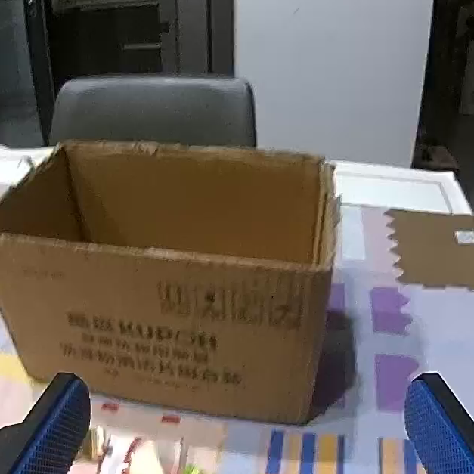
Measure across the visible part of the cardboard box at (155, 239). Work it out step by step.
Physical size ≈ 20.7 cm
Edges: (133, 402), (168, 143)
Size in pixels = sqrt((168 - 133)^2 + (402 - 143)^2) = 261 px
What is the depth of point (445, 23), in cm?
312.7
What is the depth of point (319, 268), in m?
0.240
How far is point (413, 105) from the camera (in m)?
1.352
